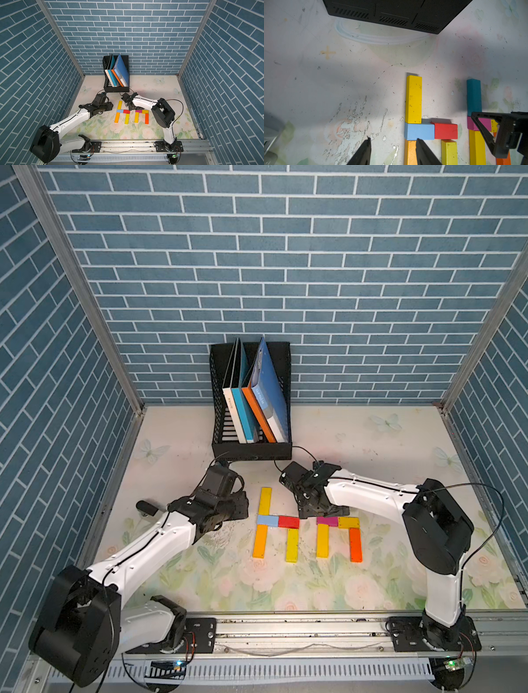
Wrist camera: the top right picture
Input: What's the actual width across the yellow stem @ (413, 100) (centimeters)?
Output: 3.3 cm
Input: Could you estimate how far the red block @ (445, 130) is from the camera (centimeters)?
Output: 19.6 cm
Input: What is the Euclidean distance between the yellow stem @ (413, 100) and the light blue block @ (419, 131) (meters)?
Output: 0.057 m
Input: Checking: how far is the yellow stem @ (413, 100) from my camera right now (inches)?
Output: 7.3 in
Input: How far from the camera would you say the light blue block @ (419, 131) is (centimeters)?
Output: 18.0 cm
